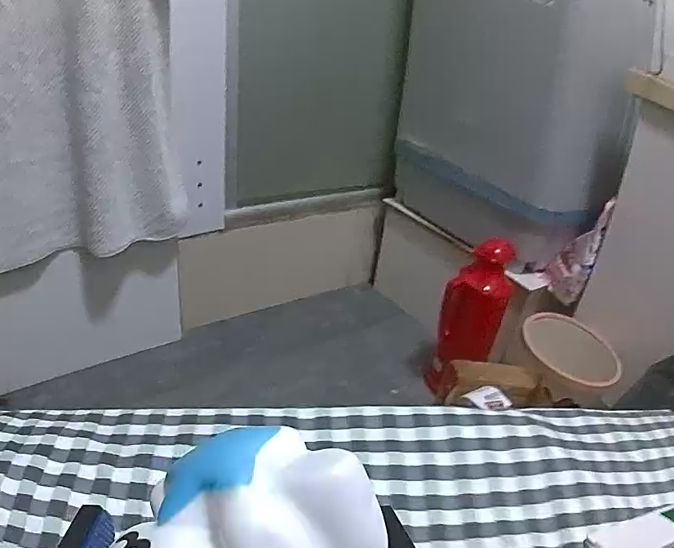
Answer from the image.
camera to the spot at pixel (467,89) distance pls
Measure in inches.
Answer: The spot at pixel (467,89) sits about 40.6 in away.
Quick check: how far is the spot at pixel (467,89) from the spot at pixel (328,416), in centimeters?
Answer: Estimated: 93.8 cm.
